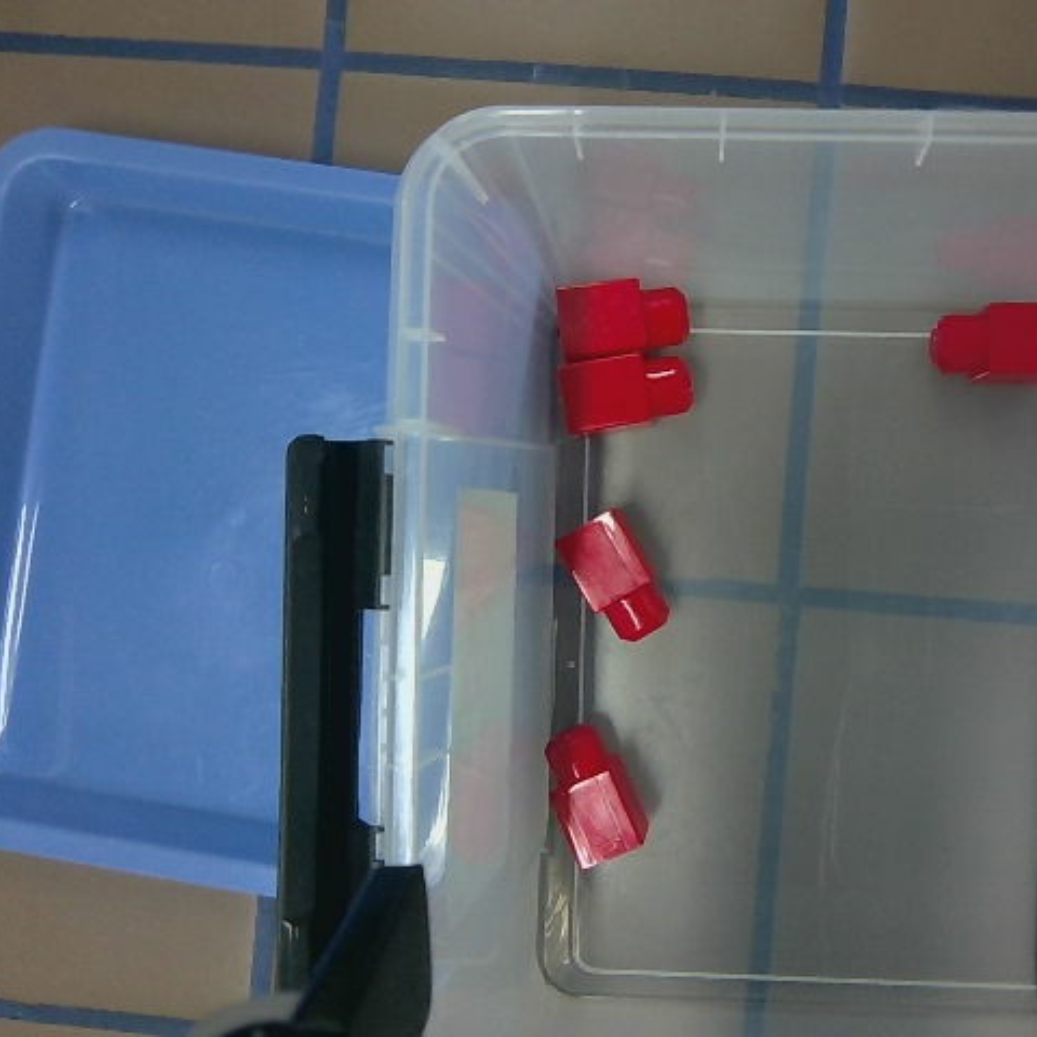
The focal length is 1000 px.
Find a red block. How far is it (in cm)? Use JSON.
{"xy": [593, 798], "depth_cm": 44.0}
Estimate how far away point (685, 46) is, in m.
0.47
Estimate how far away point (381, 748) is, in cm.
31.1
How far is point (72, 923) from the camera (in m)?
0.48
